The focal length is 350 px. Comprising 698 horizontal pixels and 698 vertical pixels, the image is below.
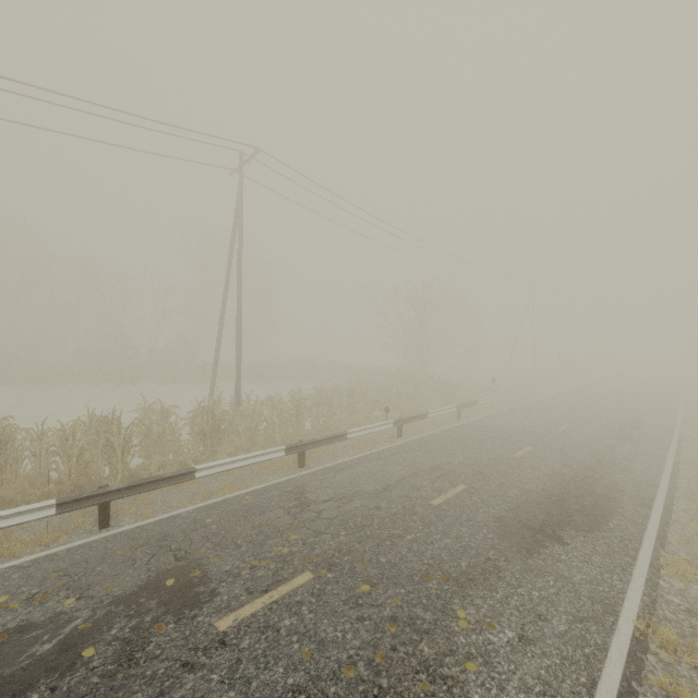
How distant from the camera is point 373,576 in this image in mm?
5570

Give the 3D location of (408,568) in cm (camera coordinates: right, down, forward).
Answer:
(99, 364, 579)

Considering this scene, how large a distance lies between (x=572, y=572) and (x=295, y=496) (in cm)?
562

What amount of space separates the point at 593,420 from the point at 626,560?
43.4ft

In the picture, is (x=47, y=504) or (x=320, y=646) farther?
(x=47, y=504)

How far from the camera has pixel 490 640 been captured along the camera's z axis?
451cm

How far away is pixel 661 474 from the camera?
10.7 metres

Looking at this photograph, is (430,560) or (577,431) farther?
(577,431)

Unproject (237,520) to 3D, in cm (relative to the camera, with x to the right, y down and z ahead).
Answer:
(-230, 353, 718)

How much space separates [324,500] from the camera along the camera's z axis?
8.16 m

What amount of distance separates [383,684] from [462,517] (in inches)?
165

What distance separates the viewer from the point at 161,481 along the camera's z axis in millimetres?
7688

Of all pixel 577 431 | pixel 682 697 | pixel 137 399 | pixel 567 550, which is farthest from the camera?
pixel 137 399

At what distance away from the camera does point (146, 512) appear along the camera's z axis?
7551 mm

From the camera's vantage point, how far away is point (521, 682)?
4.00 meters

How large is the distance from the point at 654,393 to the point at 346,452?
30076 millimetres

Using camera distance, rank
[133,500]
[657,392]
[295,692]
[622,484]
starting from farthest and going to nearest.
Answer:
1. [657,392]
2. [622,484]
3. [133,500]
4. [295,692]

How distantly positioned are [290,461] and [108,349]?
1083 inches

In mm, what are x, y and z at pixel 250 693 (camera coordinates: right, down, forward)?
(-1048, 3655, 3707)

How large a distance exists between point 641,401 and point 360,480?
2455 cm

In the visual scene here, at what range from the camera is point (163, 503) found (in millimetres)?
8273

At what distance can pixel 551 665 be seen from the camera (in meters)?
4.23

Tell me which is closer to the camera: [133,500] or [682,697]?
[682,697]
